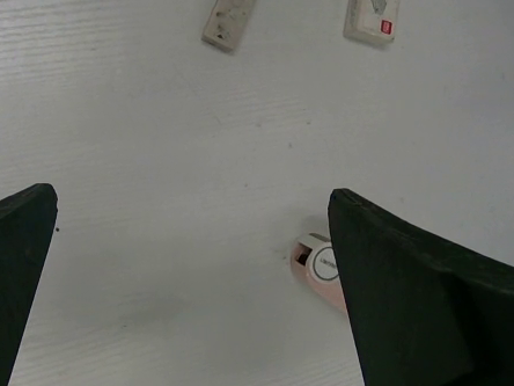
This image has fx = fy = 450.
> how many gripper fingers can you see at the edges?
two fingers
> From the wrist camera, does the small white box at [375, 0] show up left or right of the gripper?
Right.
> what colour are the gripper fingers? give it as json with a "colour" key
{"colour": "black"}
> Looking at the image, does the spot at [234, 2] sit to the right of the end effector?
Yes.
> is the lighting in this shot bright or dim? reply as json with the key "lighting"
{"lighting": "dim"}
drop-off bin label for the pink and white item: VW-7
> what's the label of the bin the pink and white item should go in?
it should go in the bin labelled VW-7.
